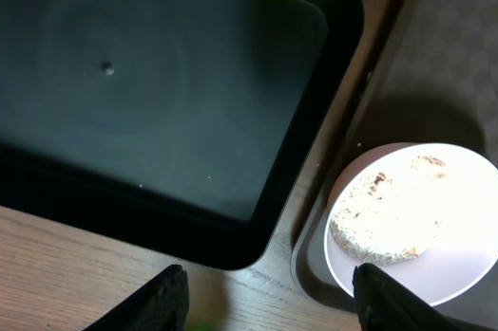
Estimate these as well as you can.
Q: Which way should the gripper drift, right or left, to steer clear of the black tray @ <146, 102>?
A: Right.
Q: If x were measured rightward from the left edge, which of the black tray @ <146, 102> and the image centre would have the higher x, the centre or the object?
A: The centre.
